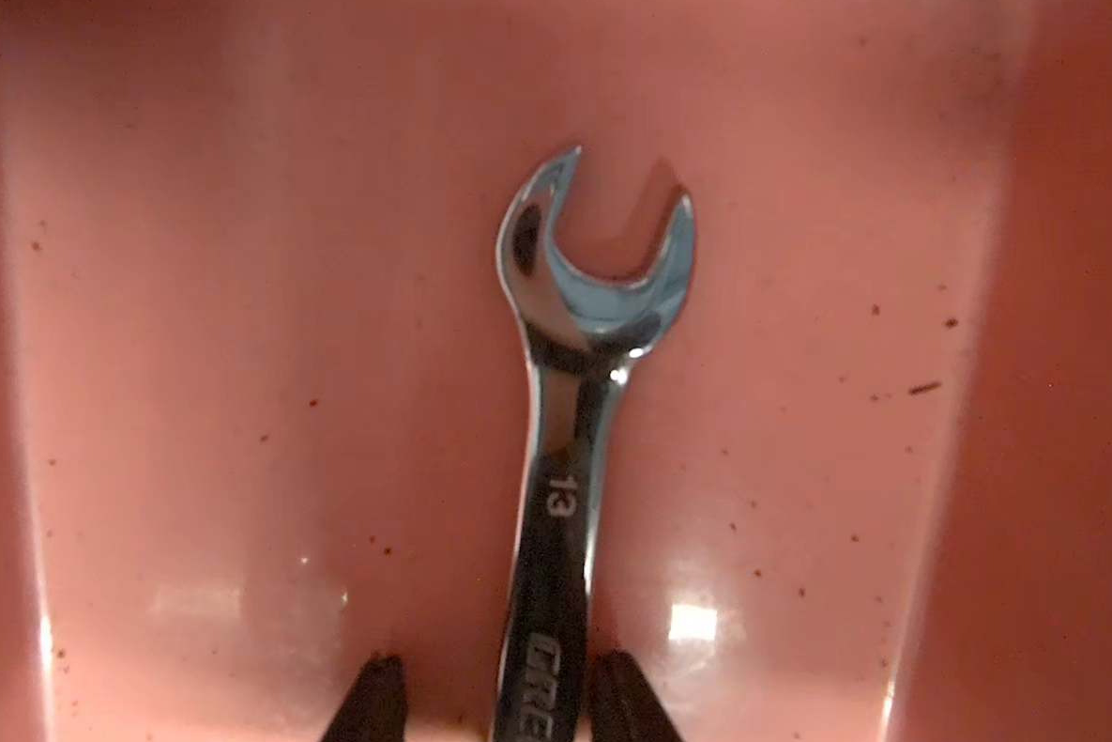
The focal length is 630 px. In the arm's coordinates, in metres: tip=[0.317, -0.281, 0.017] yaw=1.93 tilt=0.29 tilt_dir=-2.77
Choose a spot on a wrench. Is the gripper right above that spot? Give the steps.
Wrench: pixel (564, 453)
Where the gripper would land: (500, 685)
Offset right in the picture: about 0.009 m
Offset up in the picture: about 0.034 m
Picture right, in the arm's axes = (cos(yaw), sin(yaw)) = (cos(1.93), sin(1.93)) = (-0.352, 0.936)
Picture up, in the arm's axes = (-sin(yaw), cos(yaw)) = (-0.936, -0.352)
Move = offset right * picture right + offset up * picture up = 0.009 * (-0.352, 0.936) + 0.034 * (-0.936, -0.352) = (-0.035, -0.004) m
New position = tip + move = (0.317, -0.281) + (-0.035, -0.004) = (0.282, -0.285) m
Distance to move = sqrt((-0.035)^2 + (-0.004)^2) = 0.035 m
Lined up (within 0.02 m)? 0.035 >= 0.02, so no
